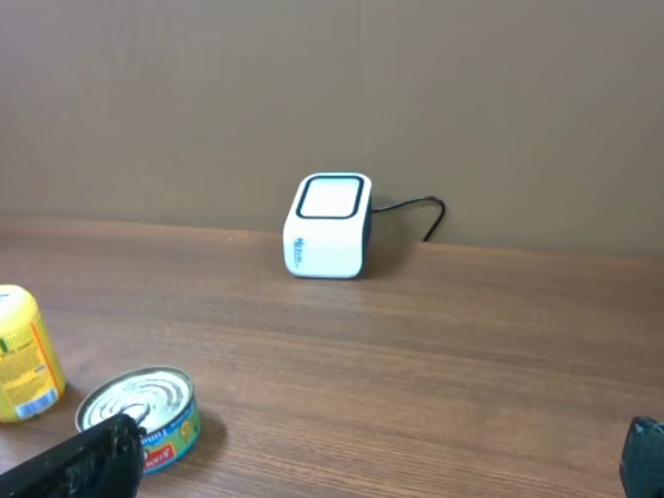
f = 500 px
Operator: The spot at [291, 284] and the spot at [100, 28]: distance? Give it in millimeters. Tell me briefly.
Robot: Close to 438 millimeters.
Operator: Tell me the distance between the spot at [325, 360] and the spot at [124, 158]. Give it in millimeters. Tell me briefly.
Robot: Roughly 506 millimeters.
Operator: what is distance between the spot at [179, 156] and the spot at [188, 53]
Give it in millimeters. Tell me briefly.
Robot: Around 142 millimeters, point to point.
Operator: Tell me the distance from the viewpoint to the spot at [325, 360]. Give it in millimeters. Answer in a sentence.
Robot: The camera is 425 millimeters from the spot at [325, 360].
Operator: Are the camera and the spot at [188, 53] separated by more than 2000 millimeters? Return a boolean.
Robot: false
